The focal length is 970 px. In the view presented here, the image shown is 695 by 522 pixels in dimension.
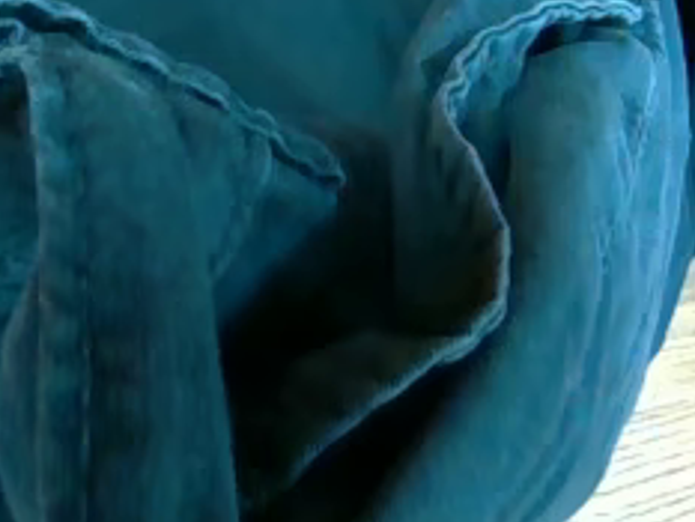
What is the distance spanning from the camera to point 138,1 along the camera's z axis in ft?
0.93

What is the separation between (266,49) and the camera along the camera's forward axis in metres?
0.30

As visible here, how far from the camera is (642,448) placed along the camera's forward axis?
0.41 metres

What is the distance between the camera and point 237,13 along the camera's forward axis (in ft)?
0.97

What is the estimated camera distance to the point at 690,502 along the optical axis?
42.2 centimetres

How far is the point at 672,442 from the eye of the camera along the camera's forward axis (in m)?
0.42

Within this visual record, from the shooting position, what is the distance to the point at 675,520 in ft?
1.37
